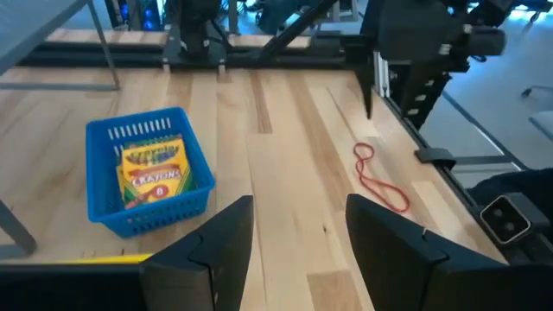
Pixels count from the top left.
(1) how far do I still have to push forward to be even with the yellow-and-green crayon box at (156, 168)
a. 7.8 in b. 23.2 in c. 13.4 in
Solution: a
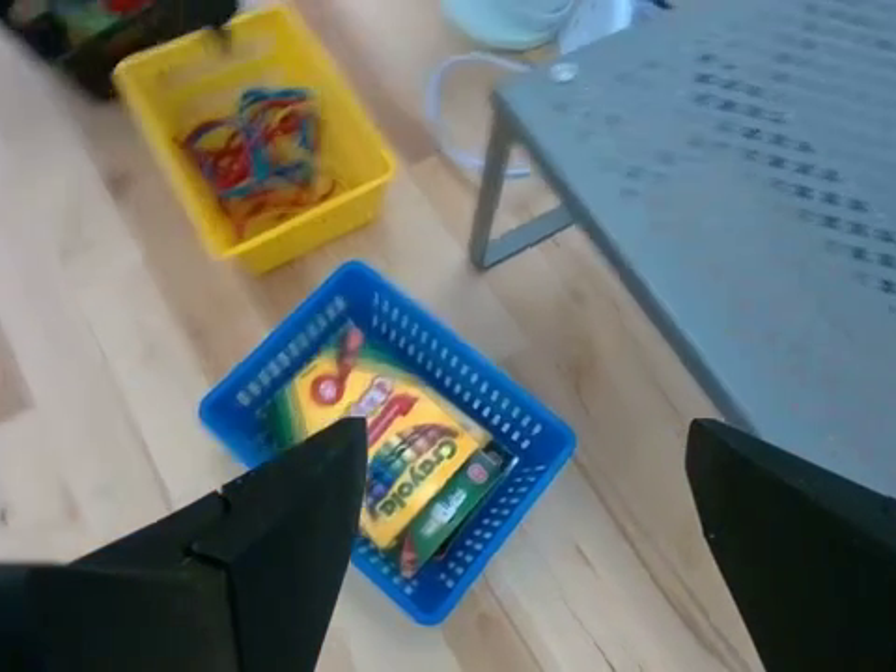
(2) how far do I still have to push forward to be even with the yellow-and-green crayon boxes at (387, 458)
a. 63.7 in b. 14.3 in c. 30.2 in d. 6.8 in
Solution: d
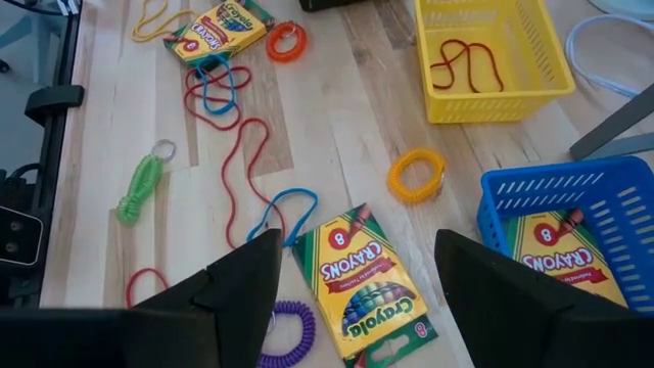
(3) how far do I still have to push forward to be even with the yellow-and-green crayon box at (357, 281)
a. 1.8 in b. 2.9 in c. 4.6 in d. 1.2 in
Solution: c
